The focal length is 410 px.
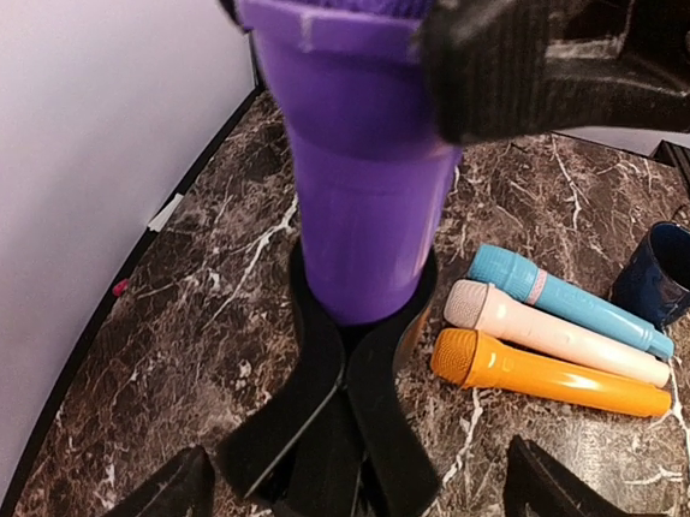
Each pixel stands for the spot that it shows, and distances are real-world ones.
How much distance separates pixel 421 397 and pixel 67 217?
0.374 m

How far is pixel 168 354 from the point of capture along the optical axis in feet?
1.173

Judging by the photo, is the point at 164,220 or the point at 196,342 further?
the point at 164,220

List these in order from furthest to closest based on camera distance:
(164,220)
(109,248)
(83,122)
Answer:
(164,220) → (109,248) → (83,122)

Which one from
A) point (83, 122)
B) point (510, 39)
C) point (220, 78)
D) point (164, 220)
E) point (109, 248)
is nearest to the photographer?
point (510, 39)

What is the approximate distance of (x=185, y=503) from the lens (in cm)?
7.7

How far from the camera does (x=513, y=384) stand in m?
0.304

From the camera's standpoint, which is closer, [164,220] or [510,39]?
[510,39]

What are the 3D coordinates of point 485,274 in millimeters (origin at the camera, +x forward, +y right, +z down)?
(364, 129, 15)

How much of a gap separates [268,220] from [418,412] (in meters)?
0.262

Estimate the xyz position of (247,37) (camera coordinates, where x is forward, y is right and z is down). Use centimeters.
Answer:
(60.8, -16.5, -36.7)

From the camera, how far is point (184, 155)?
1.726 feet

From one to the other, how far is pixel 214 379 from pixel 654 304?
0.418 metres

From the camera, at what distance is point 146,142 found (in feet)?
1.449

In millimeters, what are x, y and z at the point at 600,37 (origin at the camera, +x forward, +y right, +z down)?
(62, 50, -43)

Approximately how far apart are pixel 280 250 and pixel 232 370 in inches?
5.48

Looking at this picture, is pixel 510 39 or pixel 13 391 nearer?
pixel 510 39

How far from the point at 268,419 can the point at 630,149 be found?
76.3 centimetres

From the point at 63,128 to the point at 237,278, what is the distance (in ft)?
0.764

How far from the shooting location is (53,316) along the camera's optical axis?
1.127ft

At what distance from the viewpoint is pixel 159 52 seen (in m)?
0.418

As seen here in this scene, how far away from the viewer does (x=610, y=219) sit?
446mm

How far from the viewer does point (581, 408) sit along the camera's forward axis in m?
0.310
